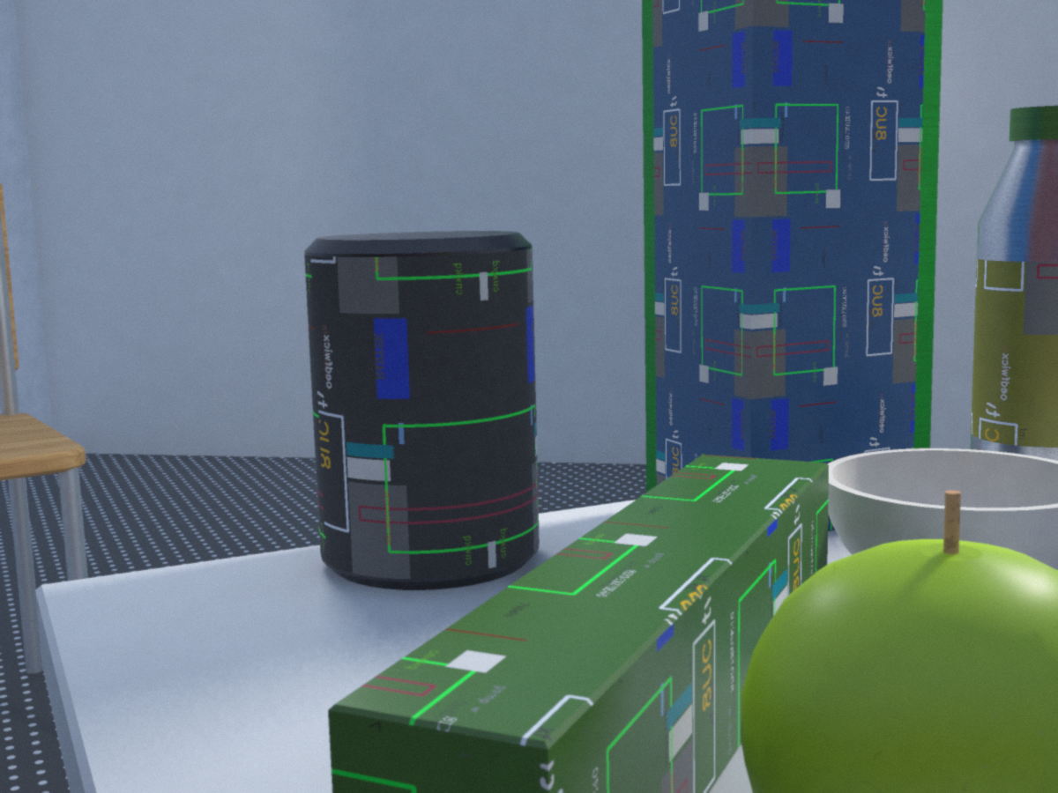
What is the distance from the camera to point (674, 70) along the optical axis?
45.3 cm

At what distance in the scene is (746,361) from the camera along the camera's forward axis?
428mm

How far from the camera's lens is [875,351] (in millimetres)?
447

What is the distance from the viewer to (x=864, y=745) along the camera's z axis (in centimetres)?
18.7

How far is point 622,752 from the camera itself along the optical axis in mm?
209

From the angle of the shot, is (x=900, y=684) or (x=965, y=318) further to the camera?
(x=965, y=318)

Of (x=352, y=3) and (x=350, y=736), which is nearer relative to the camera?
(x=350, y=736)

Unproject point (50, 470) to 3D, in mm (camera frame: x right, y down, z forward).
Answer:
(-684, 107, 1797)

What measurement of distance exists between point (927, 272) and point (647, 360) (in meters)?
0.45

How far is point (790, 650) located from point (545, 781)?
0.156 ft

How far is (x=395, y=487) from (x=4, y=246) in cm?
192.4

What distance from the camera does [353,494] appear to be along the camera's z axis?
15.49 inches

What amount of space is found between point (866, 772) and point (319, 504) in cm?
25.6

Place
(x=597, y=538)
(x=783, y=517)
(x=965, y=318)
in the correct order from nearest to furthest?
1. (x=597, y=538)
2. (x=783, y=517)
3. (x=965, y=318)

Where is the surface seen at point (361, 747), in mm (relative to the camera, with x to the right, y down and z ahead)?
(-26, 54, 194)

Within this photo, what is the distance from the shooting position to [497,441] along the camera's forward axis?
39.4cm

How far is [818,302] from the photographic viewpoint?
434mm

